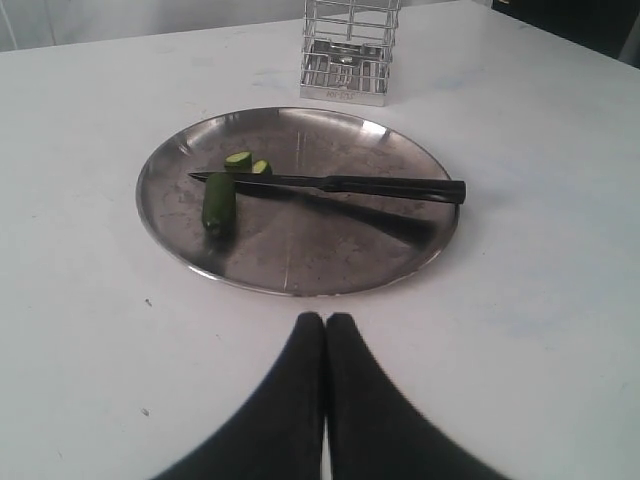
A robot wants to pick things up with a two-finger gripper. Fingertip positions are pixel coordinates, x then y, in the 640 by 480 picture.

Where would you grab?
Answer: [[189, 210], [249, 211]]

